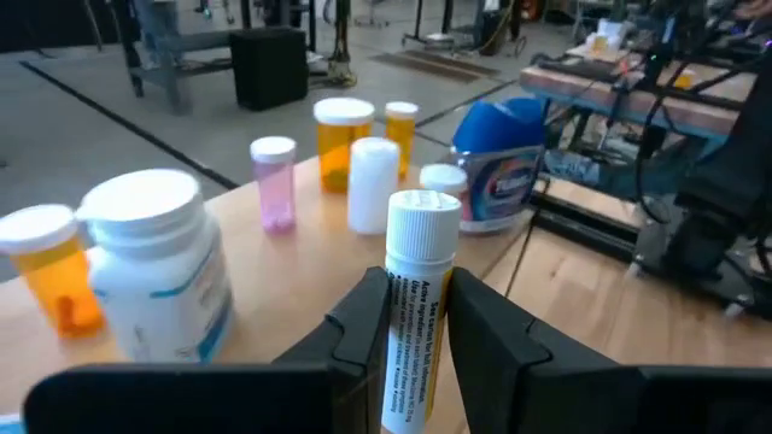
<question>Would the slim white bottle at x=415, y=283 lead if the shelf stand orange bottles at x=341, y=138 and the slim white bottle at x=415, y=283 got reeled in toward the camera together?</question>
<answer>yes</answer>
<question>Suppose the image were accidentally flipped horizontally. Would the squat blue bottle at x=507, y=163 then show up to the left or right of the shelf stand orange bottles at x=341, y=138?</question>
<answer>left</answer>
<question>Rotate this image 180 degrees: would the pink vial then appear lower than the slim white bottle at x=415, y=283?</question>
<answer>yes</answer>
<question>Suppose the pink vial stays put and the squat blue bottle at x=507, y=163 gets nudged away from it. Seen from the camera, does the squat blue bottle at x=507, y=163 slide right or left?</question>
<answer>right</answer>
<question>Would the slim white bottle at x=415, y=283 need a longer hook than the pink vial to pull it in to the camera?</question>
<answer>no</answer>
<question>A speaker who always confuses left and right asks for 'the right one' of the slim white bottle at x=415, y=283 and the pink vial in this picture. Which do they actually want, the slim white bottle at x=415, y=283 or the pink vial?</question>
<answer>the pink vial</answer>
